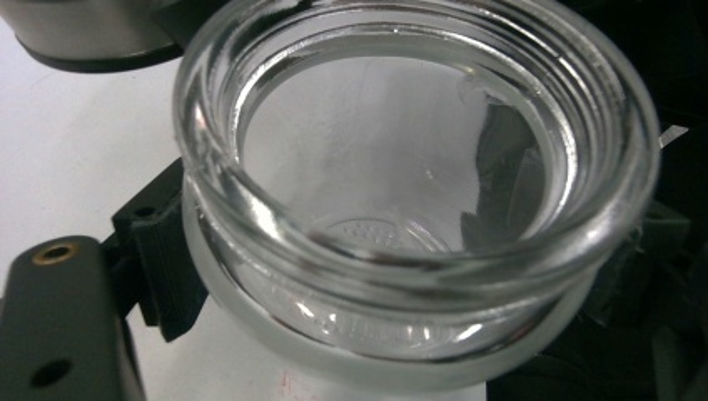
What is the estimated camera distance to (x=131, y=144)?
27.0cm

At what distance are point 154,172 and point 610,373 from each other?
318 millimetres

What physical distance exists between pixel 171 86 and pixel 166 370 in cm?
23.0

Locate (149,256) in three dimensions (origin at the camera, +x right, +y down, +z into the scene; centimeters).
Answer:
(-4.0, 1.1, 7.1)

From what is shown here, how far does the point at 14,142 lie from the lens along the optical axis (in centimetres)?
26.1

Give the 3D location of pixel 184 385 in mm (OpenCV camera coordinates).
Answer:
(-88, 95, 186)

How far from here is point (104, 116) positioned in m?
0.284

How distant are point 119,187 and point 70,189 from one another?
3.1 cm

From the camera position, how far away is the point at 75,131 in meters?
0.273

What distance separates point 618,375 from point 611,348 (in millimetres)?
14

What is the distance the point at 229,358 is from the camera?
0.195m

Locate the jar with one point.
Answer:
[408, 192]

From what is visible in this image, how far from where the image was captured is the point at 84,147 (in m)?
0.265

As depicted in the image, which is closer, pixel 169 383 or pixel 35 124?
pixel 169 383

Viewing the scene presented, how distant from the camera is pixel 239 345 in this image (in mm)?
199

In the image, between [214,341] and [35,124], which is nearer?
[214,341]

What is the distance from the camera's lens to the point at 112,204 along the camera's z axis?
0.240m

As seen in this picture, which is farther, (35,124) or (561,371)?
(35,124)
